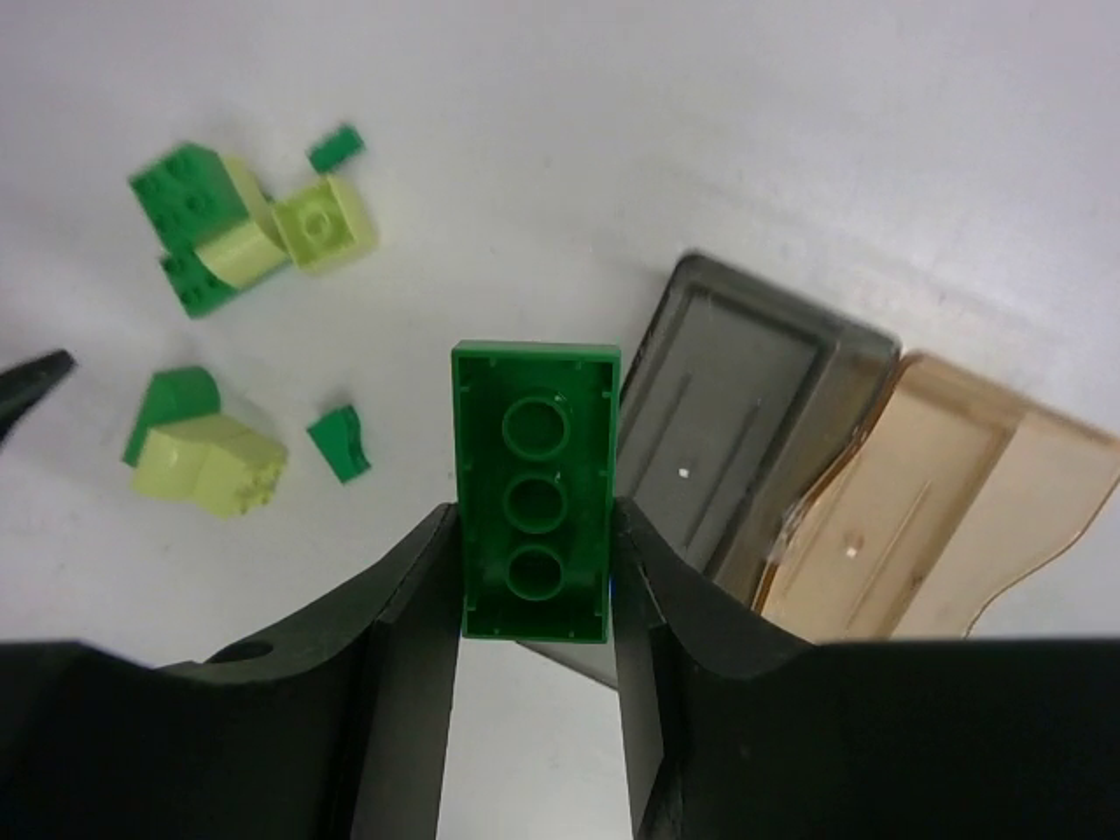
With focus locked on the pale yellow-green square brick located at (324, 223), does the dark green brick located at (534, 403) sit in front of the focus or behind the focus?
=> in front of the focus
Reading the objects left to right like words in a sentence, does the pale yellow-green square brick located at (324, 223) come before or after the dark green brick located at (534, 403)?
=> before
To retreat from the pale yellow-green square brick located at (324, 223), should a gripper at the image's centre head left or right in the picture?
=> right
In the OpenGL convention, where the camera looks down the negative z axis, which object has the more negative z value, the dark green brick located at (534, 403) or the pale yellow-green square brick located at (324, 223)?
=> the pale yellow-green square brick
